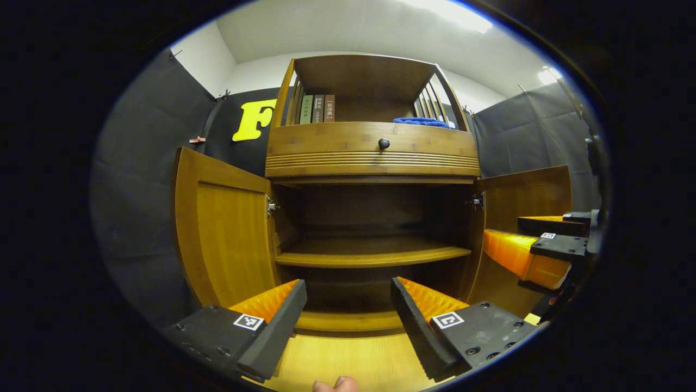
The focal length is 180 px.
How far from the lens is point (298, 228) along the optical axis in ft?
2.14

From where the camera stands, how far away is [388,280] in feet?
2.42

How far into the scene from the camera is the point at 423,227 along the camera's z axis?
0.72 m

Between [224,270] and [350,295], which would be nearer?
[224,270]

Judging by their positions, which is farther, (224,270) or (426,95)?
(426,95)

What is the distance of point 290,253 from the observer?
0.46 metres

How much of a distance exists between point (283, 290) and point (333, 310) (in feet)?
1.81

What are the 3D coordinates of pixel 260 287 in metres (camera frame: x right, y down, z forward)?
(-0.172, 0.200, 0.278)

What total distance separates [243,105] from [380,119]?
862 millimetres

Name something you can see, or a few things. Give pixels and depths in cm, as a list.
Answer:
- wooden shoe cabinet (372, 158): 38.8 cm
- folded blue cloth (421, 122): 46.3 cm
- inner shelf (372, 251): 48.0 cm

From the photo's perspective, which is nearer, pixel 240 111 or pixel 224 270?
pixel 224 270

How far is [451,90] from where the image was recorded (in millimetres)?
386

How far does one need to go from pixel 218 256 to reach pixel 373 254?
38.1 centimetres

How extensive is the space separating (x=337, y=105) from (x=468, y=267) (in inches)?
37.97

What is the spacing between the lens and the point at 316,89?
68.3cm

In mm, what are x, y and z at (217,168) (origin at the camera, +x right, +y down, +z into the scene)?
(-164, -45, 175)

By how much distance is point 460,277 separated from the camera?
0.41 m

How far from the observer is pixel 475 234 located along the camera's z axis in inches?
14.42
